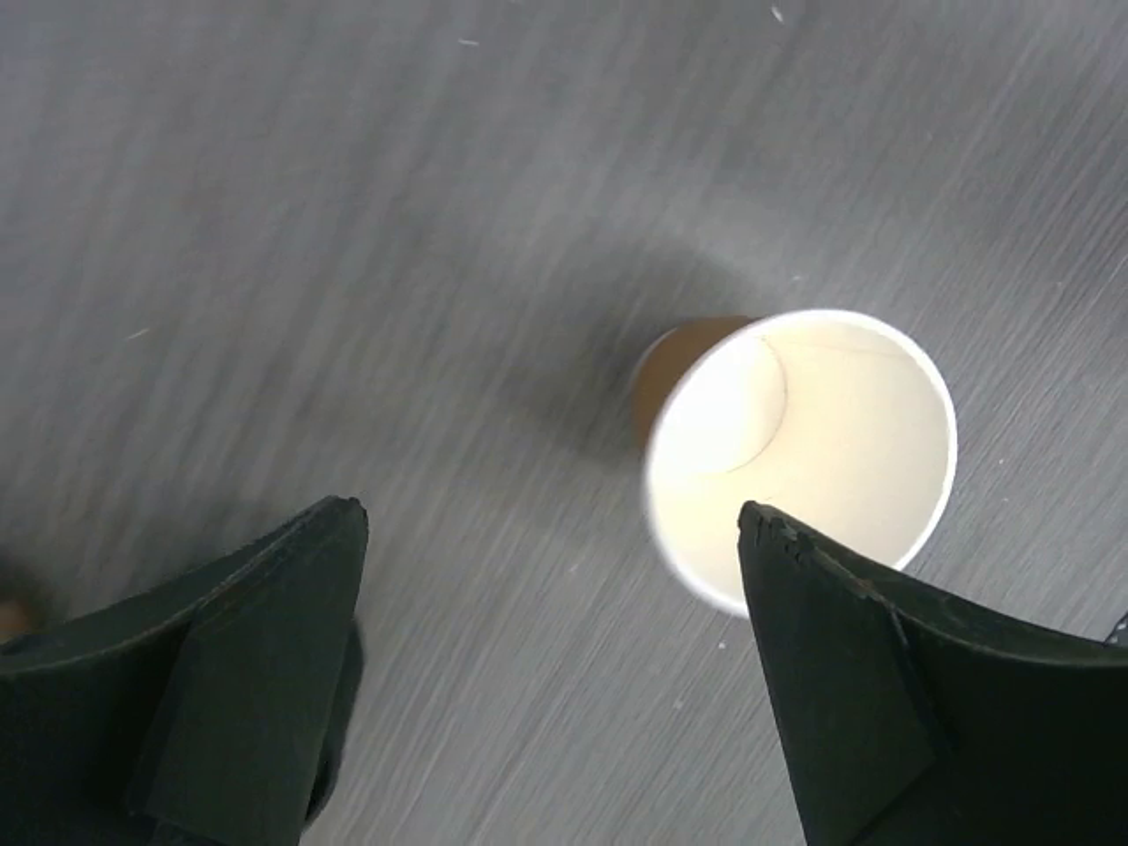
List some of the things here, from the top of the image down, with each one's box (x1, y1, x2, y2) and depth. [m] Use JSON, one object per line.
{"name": "brown paper cup", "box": [633, 310, 957, 615], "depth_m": 0.233}
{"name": "brown object", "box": [0, 599, 35, 643], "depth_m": 0.254}

